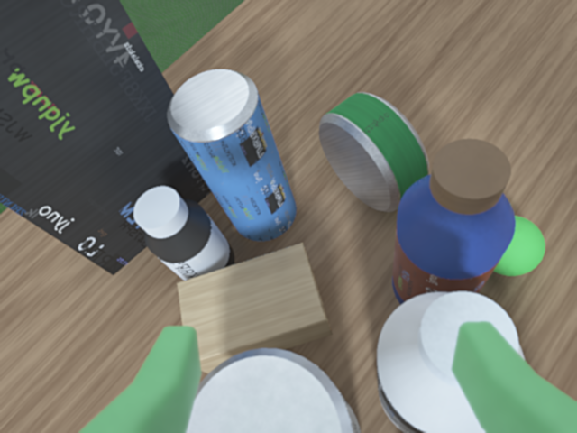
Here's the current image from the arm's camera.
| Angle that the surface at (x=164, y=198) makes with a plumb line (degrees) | 90 |
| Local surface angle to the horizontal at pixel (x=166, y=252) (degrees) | 63 |
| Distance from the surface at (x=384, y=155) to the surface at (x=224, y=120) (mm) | 103 |
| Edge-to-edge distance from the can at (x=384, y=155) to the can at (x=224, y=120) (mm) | 37 |
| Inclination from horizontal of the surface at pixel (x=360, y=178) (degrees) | 90 |
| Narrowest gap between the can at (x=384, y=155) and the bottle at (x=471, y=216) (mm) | 20 |
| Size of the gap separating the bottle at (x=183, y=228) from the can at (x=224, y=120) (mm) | 12 |
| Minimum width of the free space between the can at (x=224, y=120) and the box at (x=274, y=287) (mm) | 27 |
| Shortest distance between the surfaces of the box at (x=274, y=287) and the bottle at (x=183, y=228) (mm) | 5 |
